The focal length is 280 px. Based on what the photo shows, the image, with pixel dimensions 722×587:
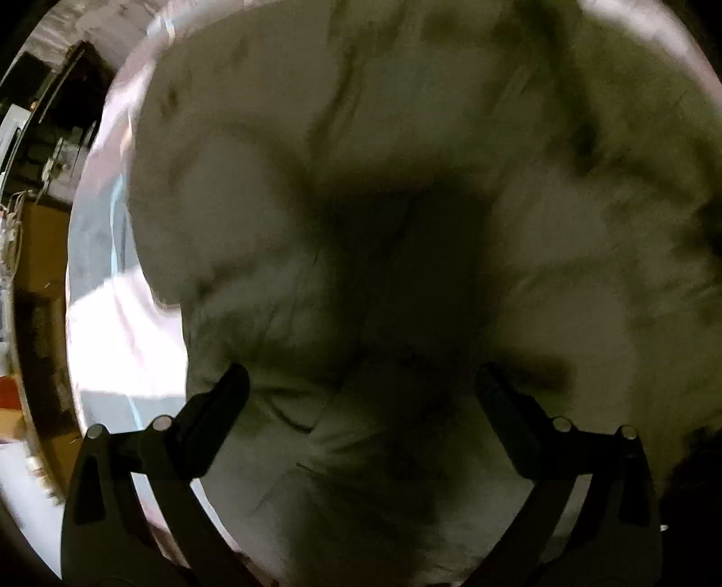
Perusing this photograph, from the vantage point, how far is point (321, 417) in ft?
0.44

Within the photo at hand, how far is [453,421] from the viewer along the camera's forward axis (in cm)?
12.2

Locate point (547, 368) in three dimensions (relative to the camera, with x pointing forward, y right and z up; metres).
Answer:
(0.108, 0.087, -0.037)

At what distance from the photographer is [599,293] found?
101mm

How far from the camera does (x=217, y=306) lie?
0.14 metres

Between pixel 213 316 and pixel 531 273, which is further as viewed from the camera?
pixel 213 316

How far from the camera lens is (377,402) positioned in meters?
0.13

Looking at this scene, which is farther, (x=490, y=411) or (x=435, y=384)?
(x=435, y=384)

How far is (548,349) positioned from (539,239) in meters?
0.05

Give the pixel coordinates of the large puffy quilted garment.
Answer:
[280, 216]

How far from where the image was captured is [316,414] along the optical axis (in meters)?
0.13

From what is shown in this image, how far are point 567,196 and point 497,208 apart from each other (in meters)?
0.04

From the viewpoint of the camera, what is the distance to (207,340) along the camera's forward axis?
147 millimetres

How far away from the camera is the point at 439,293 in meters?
0.12

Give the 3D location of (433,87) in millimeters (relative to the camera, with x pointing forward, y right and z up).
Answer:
(113, 36, 108)

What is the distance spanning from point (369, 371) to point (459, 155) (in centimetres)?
11.6

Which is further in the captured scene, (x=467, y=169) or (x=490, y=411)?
(x=467, y=169)

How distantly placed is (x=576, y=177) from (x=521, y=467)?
13.7 centimetres
